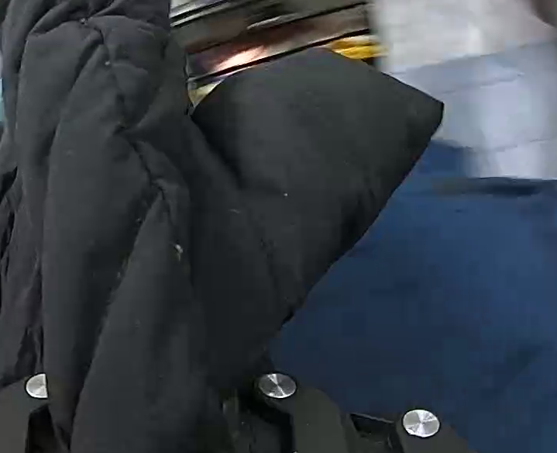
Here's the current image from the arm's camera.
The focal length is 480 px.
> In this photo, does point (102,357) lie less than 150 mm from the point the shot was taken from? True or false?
True
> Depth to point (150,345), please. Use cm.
7.4 cm
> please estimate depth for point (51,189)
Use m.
0.077 m
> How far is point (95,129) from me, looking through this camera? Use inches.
3.1 in
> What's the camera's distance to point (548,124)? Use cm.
148.3 cm
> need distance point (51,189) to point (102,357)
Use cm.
3.1 cm
